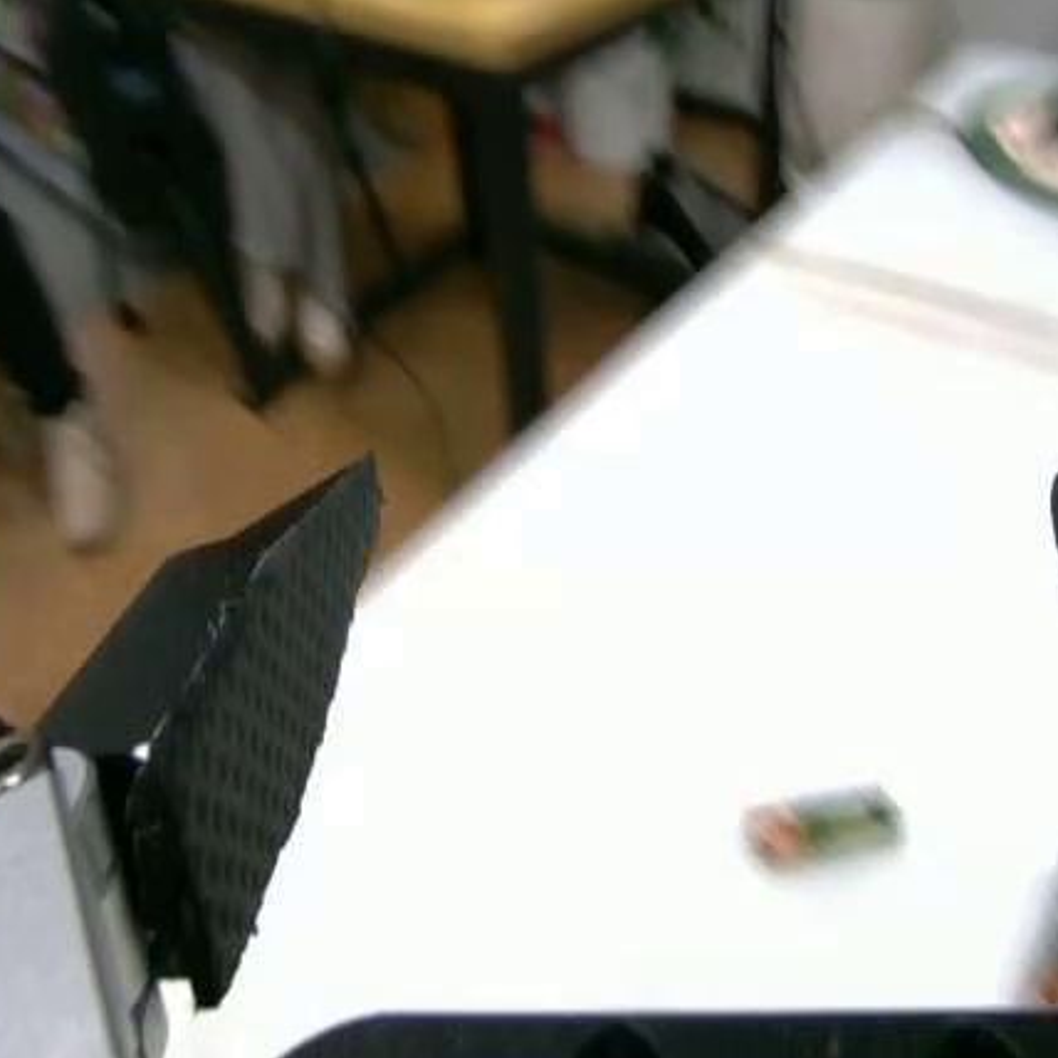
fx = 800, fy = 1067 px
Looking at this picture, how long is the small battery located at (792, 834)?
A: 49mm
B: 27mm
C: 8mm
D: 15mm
A: 49mm
